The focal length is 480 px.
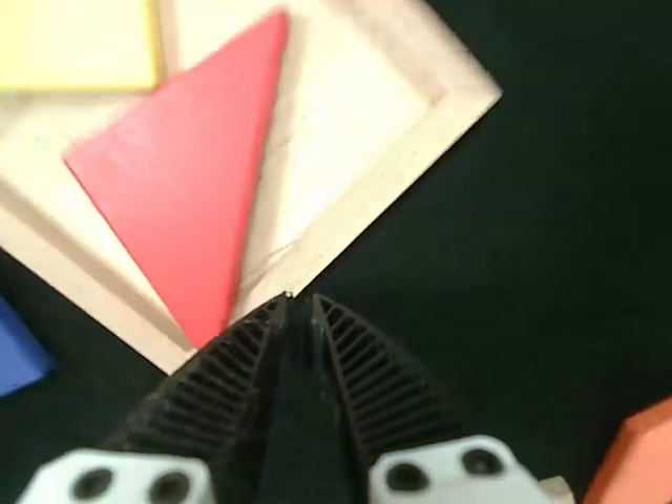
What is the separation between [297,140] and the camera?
0.428 ft

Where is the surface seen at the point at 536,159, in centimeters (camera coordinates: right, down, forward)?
(5.8, -2.4, 13.4)

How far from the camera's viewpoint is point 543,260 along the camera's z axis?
14.2cm

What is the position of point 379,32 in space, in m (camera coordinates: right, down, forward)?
(0.013, -0.054, 0.122)

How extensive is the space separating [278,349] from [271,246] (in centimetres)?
3.4

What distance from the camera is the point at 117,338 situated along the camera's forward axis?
0.145 metres

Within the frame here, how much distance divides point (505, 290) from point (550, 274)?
0.55 inches

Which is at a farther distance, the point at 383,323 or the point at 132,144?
the point at 383,323

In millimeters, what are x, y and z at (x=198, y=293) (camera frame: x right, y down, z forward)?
(-38, 14, 138)

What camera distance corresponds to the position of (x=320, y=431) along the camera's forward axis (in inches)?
6.17

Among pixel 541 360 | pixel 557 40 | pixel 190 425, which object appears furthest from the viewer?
pixel 541 360

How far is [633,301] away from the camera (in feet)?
0.485

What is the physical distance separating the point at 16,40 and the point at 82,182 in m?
0.038

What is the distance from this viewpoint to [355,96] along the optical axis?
5.01 inches

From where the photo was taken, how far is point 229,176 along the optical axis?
0.424ft

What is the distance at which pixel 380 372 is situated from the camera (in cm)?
9.8

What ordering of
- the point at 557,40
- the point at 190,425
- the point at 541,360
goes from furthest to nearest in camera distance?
the point at 541,360, the point at 557,40, the point at 190,425

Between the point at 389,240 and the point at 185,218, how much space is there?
58mm

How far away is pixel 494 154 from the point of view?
0.436 ft

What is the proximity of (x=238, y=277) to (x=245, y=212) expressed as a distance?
0.021 m

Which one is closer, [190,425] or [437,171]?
[190,425]

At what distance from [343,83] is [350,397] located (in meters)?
0.080
